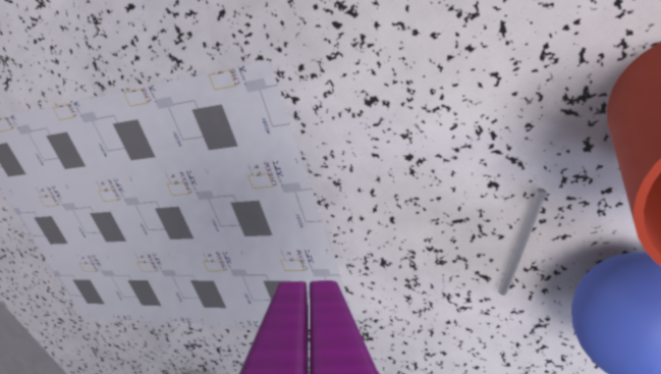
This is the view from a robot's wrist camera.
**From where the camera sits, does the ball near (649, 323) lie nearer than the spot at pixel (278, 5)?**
Yes

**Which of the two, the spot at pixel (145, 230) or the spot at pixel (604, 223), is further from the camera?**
The spot at pixel (145, 230)

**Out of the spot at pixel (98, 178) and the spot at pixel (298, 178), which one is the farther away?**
The spot at pixel (98, 178)

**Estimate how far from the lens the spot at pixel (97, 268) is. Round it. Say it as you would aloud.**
Eighteen inches

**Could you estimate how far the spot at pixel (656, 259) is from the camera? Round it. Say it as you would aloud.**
Seven inches

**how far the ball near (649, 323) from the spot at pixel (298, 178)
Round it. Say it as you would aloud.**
Eight inches

